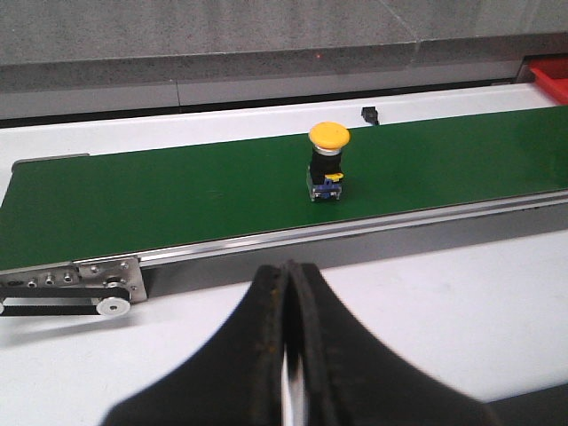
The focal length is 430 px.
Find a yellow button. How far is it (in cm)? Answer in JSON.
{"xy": [328, 135], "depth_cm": 41.1}
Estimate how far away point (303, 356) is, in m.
0.083
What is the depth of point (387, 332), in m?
0.414
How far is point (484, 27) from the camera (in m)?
0.717
